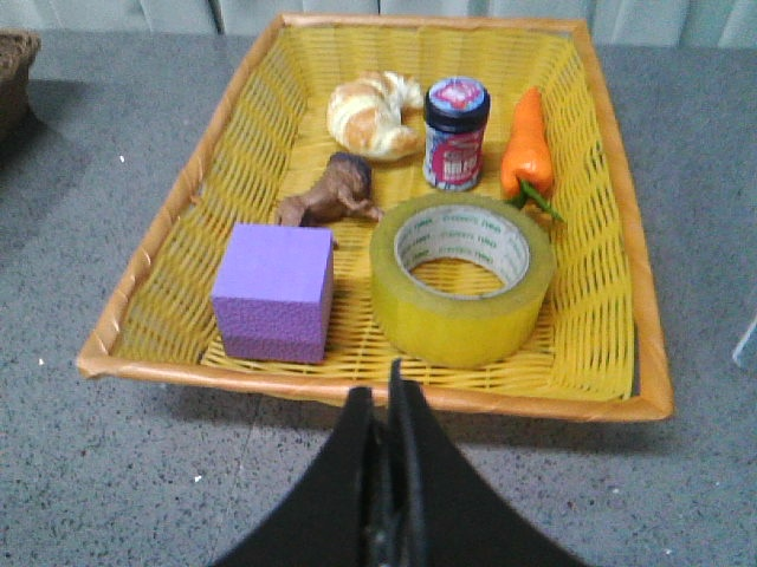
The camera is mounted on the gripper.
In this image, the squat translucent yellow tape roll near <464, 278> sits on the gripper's right.
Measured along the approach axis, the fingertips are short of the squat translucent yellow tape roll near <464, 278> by 0.277 m.
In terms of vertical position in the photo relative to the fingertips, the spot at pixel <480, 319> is further up.
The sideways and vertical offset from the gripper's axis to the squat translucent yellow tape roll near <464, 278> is 0.057 m right and 0.076 m down.
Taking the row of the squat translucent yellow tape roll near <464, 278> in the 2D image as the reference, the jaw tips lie below it.
